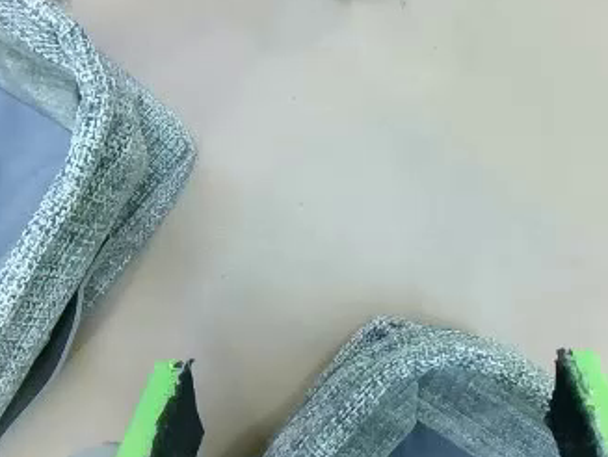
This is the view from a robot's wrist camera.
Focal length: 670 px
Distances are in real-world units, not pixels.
The spot at pixel (214,303) lies at a distance from the spot at pixel (131,82) of about 10 centimetres.
The spot at pixel (543,162) lies at roughly 28 centimetres from the camera.
The straight-line distance between the spot at pixel (307,78) and the spot at pixel (543,162) is 11 centimetres.
In camera coordinates, the spot at pixel (116,400) has a depth of 26 centimetres.
Looking through the camera, the spot at pixel (307,78) is about 28 centimetres away.
